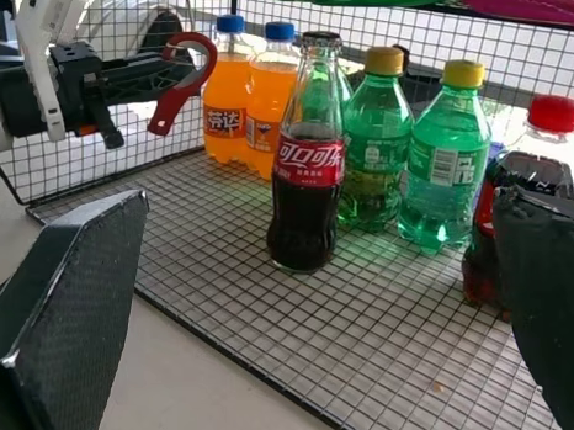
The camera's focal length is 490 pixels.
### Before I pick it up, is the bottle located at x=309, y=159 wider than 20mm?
Yes

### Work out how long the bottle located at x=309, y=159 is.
Approximately 177mm.

